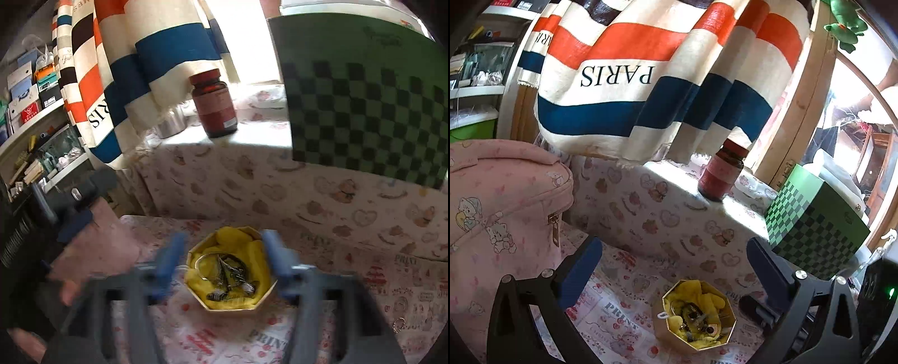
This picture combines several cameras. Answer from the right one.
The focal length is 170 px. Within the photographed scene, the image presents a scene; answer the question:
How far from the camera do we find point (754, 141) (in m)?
0.265

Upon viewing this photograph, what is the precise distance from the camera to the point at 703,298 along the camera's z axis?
0.770ft

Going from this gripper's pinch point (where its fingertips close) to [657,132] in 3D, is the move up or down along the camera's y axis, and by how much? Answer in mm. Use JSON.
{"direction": "up", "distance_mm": 98}

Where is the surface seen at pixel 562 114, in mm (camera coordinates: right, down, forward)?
(-193, -125, 236)

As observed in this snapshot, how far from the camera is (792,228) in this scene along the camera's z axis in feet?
0.653

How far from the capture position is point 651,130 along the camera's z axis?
0.190 metres

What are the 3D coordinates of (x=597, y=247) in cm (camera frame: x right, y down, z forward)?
(-4.8, 3.9, 9.8)

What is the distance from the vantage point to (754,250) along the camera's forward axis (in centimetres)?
9.3

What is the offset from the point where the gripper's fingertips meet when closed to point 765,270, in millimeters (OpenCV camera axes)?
(52, 12, -53)

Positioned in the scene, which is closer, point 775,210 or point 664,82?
point 664,82

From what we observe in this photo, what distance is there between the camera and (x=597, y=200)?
34.0cm

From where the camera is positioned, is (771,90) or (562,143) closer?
(771,90)

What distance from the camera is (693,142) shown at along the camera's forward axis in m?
0.190

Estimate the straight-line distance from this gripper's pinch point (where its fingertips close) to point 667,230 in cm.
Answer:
17.6

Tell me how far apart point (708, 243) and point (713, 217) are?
5.3 cm

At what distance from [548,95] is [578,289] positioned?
0.321 m

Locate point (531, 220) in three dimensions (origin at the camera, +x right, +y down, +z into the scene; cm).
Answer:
(-10.6, 2.5, 9.5)

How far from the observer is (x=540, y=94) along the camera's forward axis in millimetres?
221

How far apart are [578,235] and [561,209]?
19.5cm

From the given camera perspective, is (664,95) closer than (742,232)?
Yes

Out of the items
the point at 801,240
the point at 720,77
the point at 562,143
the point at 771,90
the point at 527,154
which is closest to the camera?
the point at 527,154

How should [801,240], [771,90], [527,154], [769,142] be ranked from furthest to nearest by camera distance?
1. [769,142]
2. [801,240]
3. [771,90]
4. [527,154]

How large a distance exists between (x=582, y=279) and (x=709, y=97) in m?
0.197

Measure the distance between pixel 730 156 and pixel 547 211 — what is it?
0.819 feet

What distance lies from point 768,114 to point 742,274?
0.280 meters

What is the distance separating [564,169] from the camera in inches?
5.51

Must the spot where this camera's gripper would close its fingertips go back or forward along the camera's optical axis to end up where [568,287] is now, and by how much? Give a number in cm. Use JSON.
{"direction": "back", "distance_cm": 6.9}
